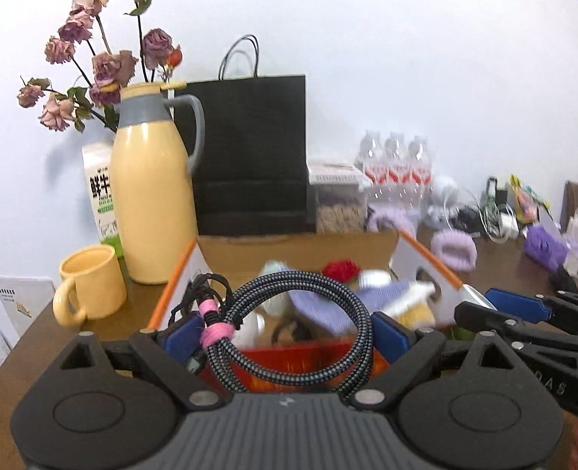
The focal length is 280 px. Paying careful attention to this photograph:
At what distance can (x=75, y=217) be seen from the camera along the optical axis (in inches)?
24.75

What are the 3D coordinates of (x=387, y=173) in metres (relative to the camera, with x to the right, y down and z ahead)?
(0.225, -0.141, 0.608)

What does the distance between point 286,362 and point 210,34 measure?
650mm

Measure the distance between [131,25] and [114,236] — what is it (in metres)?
0.512

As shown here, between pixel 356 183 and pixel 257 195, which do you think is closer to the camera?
pixel 356 183

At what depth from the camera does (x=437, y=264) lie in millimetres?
330

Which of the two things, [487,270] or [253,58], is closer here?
[487,270]

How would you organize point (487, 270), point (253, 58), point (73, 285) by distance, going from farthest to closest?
1. point (253, 58)
2. point (487, 270)
3. point (73, 285)

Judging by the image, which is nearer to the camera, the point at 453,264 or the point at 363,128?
the point at 453,264

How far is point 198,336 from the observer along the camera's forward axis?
12.9 centimetres

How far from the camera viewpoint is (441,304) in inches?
12.12

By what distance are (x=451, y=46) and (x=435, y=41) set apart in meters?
0.054

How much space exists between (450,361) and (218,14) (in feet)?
2.338

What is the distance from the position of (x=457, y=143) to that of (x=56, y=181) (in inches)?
43.61

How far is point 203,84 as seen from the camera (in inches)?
18.35

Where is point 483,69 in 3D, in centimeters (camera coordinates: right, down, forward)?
(54.6, -47.1, 55.2)

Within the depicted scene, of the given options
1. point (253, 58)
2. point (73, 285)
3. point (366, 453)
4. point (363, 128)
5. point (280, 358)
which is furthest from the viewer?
point (363, 128)

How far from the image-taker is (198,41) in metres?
0.507

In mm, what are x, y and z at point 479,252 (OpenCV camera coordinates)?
(418, 33, 519)

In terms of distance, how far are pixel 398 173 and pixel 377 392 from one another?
2.036 feet

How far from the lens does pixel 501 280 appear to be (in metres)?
0.410

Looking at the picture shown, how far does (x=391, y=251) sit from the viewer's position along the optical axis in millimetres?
448

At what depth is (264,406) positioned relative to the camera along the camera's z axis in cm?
5.6
